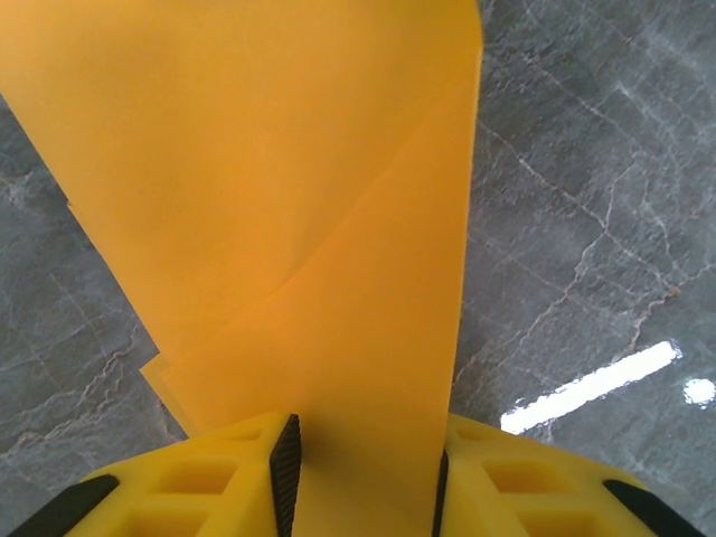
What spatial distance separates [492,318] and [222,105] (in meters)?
0.076

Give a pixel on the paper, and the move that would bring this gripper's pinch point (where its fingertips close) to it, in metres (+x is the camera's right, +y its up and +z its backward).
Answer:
(302, 224), offset (-0.012, 0.045, -0.004)

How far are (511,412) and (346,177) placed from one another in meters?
0.063

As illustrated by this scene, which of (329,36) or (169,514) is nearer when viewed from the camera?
(169,514)

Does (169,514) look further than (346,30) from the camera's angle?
No

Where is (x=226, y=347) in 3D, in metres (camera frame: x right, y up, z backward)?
(-0.028, -0.017, -0.098)

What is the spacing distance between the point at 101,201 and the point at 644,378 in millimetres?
127

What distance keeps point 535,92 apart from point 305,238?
6.0 cm

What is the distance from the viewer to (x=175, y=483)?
68 millimetres

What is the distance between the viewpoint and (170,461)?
0.069m

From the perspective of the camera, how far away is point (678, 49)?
0.095 meters

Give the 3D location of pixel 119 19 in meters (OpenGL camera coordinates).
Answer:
(-0.051, 0.055, -0.096)

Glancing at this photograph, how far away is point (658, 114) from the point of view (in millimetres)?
95

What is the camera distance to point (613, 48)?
0.314 feet

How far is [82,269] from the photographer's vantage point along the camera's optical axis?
0.328ft

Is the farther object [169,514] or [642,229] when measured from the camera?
[642,229]

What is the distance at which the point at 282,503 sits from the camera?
0.078m

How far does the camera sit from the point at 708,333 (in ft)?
0.313
